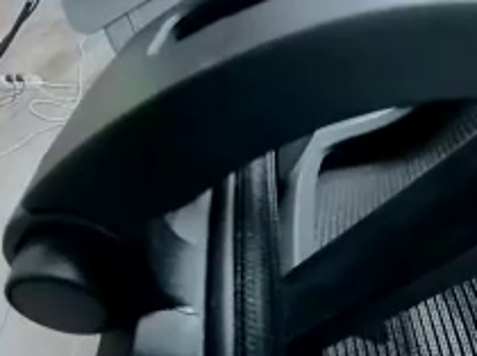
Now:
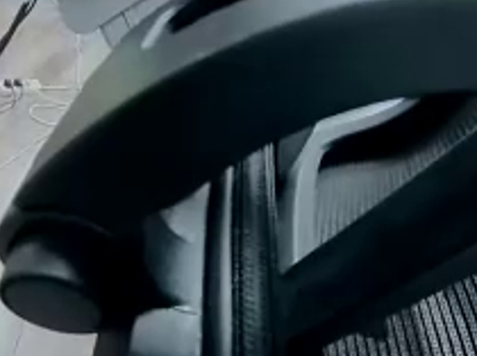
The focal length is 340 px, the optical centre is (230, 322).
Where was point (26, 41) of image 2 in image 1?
[29, 39]
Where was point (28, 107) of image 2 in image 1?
[28, 102]
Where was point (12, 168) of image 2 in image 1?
[10, 160]
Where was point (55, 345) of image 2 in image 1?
[42, 335]
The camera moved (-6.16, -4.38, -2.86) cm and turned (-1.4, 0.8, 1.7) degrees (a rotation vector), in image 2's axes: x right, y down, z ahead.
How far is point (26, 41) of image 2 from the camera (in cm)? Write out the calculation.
Same point in image 1: (29, 39)
Lens distortion: too large to triangulate
Depth: about 140.0 cm
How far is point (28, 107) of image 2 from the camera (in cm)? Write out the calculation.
Same point in image 1: (28, 102)
Lens distortion: too large to triangulate
Depth: about 130.5 cm
